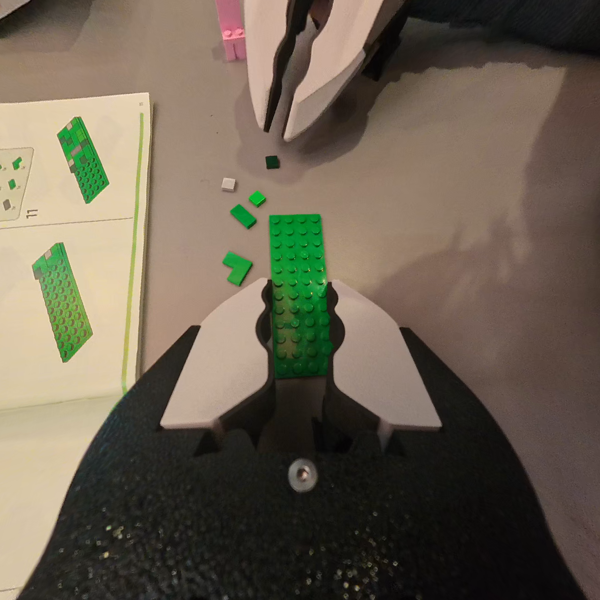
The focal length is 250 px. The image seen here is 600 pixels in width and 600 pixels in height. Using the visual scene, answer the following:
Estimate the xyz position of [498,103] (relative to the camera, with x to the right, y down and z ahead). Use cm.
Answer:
(15.2, -15.0, 19.2)

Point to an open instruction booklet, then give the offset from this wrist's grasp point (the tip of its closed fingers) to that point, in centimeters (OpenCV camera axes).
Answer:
[65, 259], offset (-13.5, -1.4, 0.0)

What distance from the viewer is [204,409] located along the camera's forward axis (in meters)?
0.07

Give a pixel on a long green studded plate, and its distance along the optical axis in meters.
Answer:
(297, 259), 0.149 meters

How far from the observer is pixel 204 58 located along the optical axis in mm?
194

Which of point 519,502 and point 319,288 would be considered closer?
point 519,502

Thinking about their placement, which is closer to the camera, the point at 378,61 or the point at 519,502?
the point at 519,502

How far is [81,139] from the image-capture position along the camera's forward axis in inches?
6.58

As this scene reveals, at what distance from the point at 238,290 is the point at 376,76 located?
0.637ft

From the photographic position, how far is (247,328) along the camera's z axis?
0.09m

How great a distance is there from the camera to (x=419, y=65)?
0.20m

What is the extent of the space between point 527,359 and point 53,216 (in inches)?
11.33

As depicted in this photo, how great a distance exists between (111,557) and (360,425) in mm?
55

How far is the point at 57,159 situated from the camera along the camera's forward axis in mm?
162

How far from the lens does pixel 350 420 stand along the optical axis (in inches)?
2.78

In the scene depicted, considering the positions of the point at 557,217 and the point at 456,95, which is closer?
the point at 557,217

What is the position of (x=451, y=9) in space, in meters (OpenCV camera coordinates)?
(0.111, -0.213, 0.184)

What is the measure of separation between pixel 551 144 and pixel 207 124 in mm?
248

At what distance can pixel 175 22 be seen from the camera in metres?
0.20
